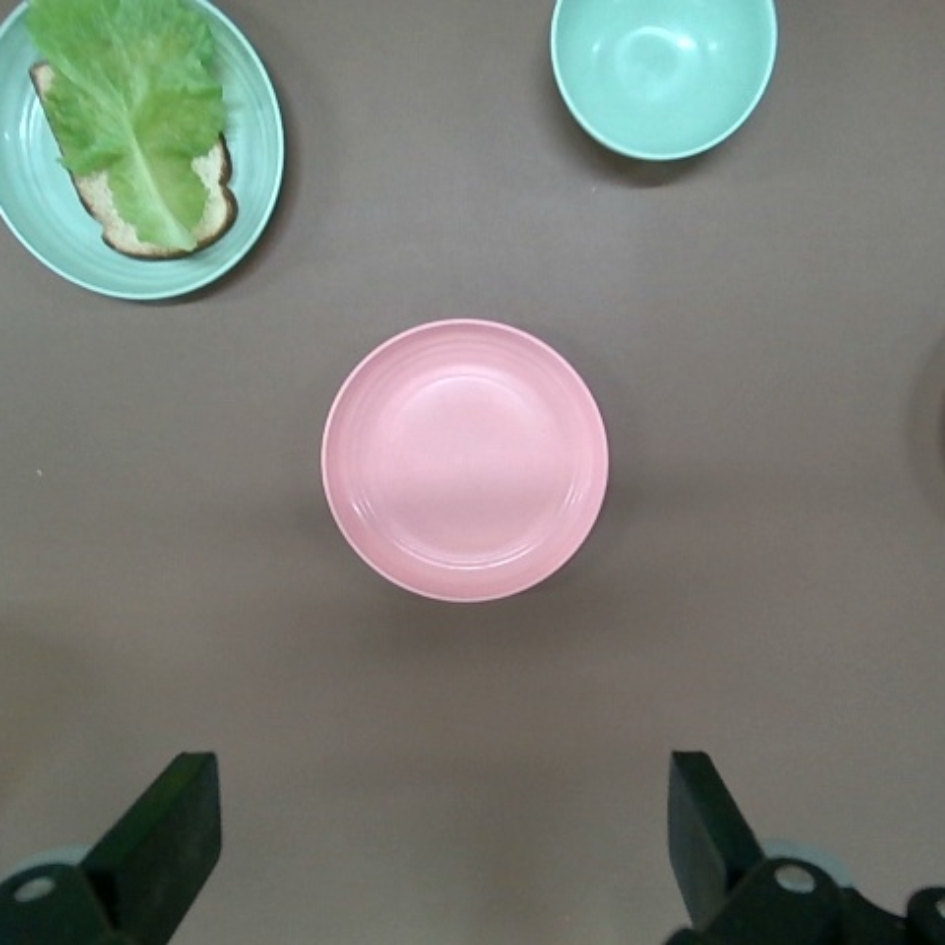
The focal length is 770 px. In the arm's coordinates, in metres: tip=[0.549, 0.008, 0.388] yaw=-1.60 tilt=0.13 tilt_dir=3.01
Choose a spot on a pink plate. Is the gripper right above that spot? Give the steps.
Pink plate: pixel (463, 443)
Spot straight below the gripper: (487, 450)
Offset right in the picture ≈ -0.017 m
Offset up in the picture ≈ 0.005 m
Picture right, in the arm's axes = (cos(yaw), sin(yaw)) = (cos(-1.60), sin(-1.60)) = (-0.029, -1.000)
Picture up, in the arm's axes = (-sin(yaw), cos(yaw)) = (1.000, -0.029)
Move = offset right × picture right + offset up × picture up = -0.017 × (-0.029, -1.000) + 0.005 × (1.000, -0.029) = (0.005, 0.017) m
Target = tip + move = (0.549, 0.008) + (0.005, 0.017) = (0.554, 0.025) m
Length of the move = √(0.005² + 0.017²) = 0.018 m
Lined up (within 0.02 m)? 0.018 < 0.02, so yes
